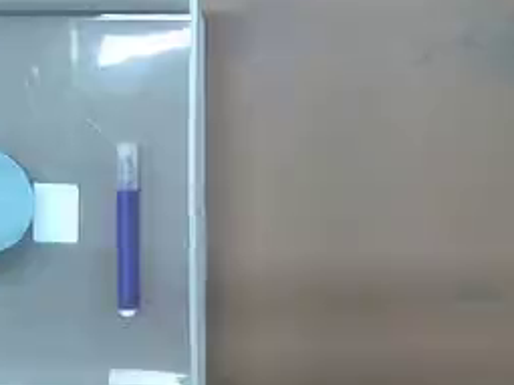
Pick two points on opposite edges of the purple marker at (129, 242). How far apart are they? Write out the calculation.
Physical span ~ 13.1 cm
Edge pixels: (129, 144), (129, 315)
Apparent span = 315 - 144 = 171 px
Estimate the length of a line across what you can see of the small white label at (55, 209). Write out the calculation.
Physical span ~ 4.5 cm
Edge pixels: (55, 184), (55, 242)
Apparent span = 242 - 184 = 58 px
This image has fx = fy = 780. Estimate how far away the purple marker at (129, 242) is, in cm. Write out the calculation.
Depth = focal length * physical span / apparent span = 780 * 13.1 / 171 = 59.8 cm
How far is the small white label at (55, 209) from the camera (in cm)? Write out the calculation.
Depth = focal length * physical span / apparent span = 780 * 4.5 / 58 = 60.5 cm
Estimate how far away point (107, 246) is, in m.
0.606
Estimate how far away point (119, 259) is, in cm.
60.1
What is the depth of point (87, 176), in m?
0.597
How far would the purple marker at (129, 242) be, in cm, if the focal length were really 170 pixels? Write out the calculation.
Depth = focal length * physical span / apparent span = 170 * 13.1 / 171 = 13.0 cm
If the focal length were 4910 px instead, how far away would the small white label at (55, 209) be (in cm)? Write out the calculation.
Depth = focal length * physical span / apparent span = 4910 * 4.5 / 58 = 380.9 cm
